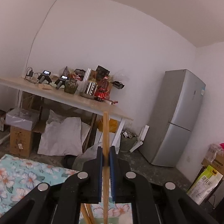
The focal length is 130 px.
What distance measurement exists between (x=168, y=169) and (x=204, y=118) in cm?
105.3

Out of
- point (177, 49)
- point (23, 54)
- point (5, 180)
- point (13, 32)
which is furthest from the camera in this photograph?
point (177, 49)

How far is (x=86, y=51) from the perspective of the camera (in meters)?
1.913

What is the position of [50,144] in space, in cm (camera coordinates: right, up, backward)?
(-64.4, -34.1, -118.2)

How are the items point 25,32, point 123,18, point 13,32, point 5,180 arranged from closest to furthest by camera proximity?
point 5,180 < point 13,32 < point 25,32 < point 123,18

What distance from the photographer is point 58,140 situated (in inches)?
49.28

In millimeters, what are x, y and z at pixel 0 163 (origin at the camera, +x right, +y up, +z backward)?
(-393, -176, -291)

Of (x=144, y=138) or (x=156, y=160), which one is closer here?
(x=156, y=160)

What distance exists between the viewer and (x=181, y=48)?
86.69 inches

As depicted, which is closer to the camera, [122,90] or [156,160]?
[156,160]

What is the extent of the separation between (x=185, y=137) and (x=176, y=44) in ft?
6.234

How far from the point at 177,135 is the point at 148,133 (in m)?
0.522

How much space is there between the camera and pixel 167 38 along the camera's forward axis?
6.965 ft

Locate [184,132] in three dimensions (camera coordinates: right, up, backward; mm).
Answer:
(1180, -317, -1817)

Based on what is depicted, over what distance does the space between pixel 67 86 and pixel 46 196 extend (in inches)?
44.73

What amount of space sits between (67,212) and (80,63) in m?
2.116

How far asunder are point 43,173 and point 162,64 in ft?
8.062

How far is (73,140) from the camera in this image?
1.350 metres

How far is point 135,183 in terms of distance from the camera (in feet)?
0.232

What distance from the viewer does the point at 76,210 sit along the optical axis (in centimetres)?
4.8

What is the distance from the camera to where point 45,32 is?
1.738 metres

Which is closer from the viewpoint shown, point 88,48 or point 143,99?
point 88,48

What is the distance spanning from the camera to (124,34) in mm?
1969
